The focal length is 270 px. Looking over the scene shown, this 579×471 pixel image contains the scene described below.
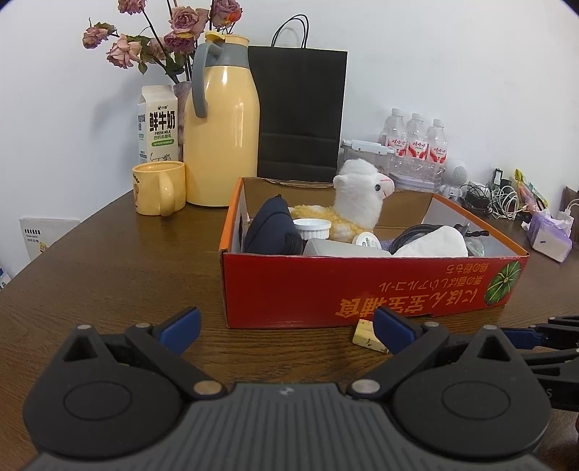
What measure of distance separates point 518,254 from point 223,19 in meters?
0.574

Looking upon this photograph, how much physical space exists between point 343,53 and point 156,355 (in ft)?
1.939

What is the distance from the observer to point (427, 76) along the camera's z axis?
564mm

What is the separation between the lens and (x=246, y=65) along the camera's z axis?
1.310ft

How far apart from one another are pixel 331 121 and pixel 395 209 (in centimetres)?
24.1

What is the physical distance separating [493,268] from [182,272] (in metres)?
0.321

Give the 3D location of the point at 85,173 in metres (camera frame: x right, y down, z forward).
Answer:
(-0.650, -0.219, 0.664)

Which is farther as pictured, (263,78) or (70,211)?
(70,211)

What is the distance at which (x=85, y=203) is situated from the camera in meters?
0.707

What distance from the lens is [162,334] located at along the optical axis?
0.097m

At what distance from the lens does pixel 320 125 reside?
53.1 cm

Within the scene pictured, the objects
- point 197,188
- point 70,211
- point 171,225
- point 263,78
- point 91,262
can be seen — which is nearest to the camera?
point 91,262

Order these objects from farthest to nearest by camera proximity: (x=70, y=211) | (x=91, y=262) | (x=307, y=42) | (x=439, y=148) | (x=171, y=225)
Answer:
(x=70, y=211)
(x=439, y=148)
(x=307, y=42)
(x=171, y=225)
(x=91, y=262)

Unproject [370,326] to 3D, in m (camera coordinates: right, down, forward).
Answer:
(0.066, 0.068, 0.203)

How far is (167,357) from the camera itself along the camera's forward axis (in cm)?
7.1

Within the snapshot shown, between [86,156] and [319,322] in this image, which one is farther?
[86,156]

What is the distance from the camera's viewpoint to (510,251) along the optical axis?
24.6cm

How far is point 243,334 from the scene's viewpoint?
0.204 meters

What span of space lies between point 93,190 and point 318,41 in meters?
0.790

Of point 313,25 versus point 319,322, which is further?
point 313,25

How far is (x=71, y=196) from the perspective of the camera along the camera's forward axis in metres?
0.694

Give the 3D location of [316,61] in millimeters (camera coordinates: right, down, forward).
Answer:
(59, -376, 472)

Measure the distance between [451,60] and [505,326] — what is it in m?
0.721
